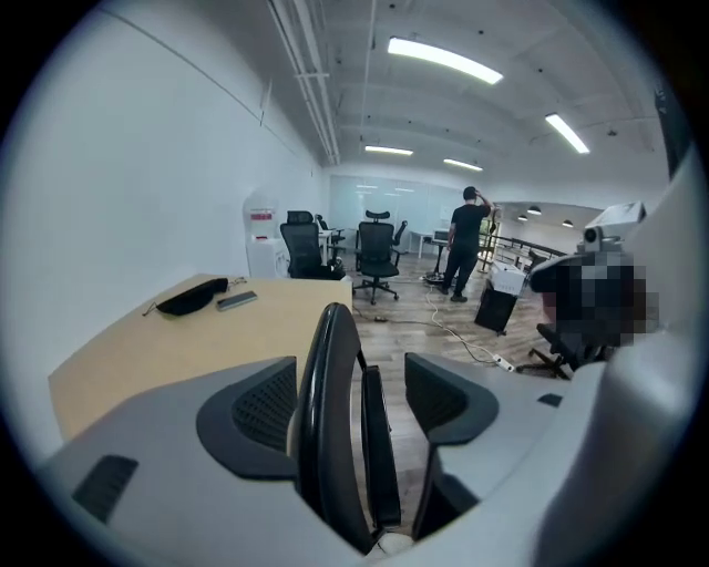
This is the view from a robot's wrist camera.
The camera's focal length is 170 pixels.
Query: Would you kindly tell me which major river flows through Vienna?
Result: The Danube
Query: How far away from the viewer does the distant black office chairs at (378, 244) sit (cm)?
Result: 246 cm
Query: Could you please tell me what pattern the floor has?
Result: A wood-grain plank pattern
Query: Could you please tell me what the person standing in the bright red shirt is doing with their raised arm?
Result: The shirt is black; their hand is at their head.
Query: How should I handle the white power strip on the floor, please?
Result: Keep it dry and lift it by its casing rather than pulling on the cord.
